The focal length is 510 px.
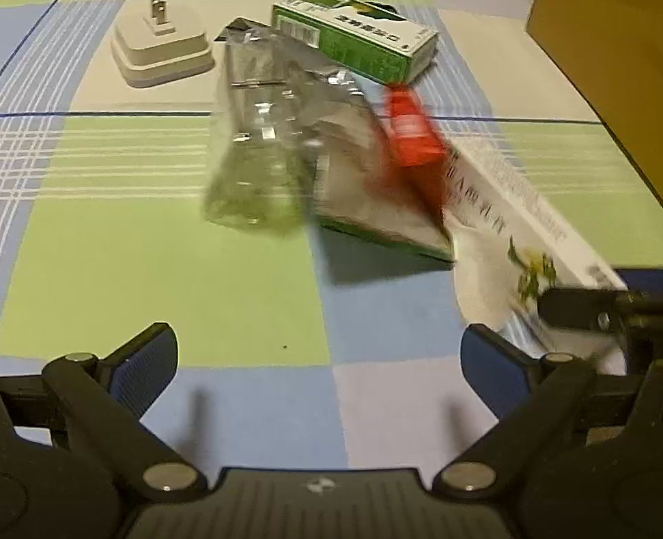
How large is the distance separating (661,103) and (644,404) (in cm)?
30.6

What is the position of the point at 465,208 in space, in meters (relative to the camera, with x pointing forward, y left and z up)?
(0.247, -0.067, 0.029)

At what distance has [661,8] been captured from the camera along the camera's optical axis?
262mm

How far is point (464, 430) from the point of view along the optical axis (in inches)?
7.75

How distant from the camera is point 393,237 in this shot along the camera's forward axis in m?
0.223

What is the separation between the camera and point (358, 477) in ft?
0.213

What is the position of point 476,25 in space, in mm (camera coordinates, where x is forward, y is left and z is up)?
(428, -139, 227)

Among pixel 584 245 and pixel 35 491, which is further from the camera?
pixel 584 245

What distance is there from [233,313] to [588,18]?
35.9 centimetres

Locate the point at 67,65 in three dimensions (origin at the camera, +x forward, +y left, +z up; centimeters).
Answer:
(31.2, 19.2, 14.3)

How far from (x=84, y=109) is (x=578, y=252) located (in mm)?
293

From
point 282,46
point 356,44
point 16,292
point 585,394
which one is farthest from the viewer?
point 356,44

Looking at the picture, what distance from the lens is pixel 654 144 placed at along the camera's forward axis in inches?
11.92

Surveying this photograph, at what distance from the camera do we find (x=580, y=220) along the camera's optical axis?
0.285 metres

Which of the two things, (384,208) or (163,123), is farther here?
(163,123)

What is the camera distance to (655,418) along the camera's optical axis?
7.1cm

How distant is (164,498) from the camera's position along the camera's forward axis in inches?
2.38

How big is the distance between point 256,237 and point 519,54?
313 millimetres

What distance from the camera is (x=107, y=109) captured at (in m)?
0.289

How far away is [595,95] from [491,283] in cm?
23.1

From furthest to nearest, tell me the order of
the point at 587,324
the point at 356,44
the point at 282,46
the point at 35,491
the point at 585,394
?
the point at 356,44 → the point at 282,46 → the point at 587,324 → the point at 585,394 → the point at 35,491

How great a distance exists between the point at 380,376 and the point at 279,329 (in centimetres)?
4.7
